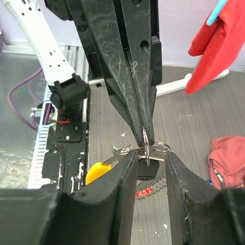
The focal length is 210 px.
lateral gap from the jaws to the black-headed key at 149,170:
Left 2 mm.
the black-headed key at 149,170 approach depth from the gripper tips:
9 mm.
